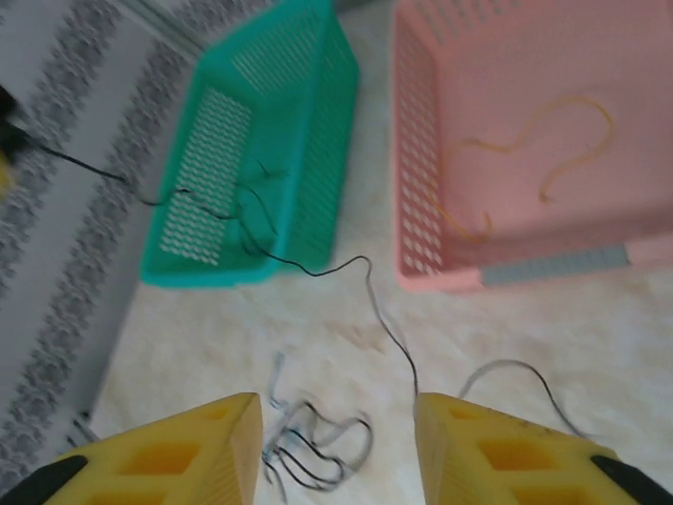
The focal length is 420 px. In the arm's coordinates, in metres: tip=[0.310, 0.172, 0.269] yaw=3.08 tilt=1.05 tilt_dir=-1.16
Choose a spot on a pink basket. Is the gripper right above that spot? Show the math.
Pink basket: at (477, 63)
Going straight down, the gripper lands at: (573, 432)
Error right in the picture ≈ -0.009 m
Error up in the picture ≈ 0.341 m
Picture right, in the arm's axes = (cos(yaw), sin(yaw)) = (cos(3.08), sin(3.08)) = (-0.998, 0.062)
Picture up, in the arm's axes = (-sin(yaw), cos(yaw)) = (-0.062, -0.998)
Move = error right · picture right + error up · picture up = -0.009 · (-0.998, 0.062) + 0.341 · (-0.062, -0.998) = (-0.012, -0.341) m
New position = tip + move = (0.310, 0.172) + (-0.012, -0.341) = (0.298, -0.169) m
Length of the move = √((-0.012)² + (-0.341)²) = 0.341 m
Lined up (within 0.02 m)? 0.341 ≥ 0.02, so no
